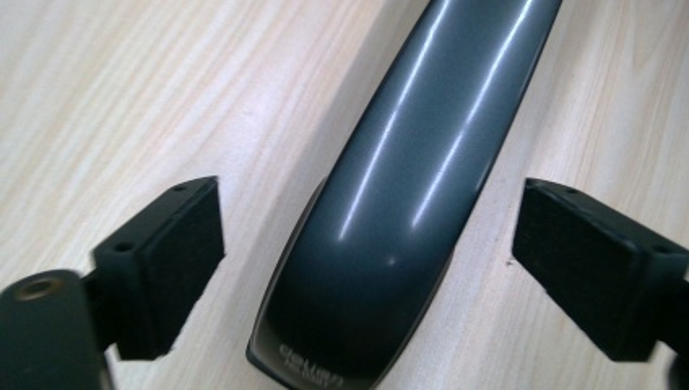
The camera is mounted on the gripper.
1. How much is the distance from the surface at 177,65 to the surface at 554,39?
8.1 inches.
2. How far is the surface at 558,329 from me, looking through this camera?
6.1 inches.
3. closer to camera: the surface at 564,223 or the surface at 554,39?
The surface at 564,223.
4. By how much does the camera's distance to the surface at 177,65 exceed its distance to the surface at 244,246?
0.9 inches.
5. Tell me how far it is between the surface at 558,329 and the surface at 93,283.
6.8 inches.
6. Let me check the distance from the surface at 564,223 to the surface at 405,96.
2.0 inches.
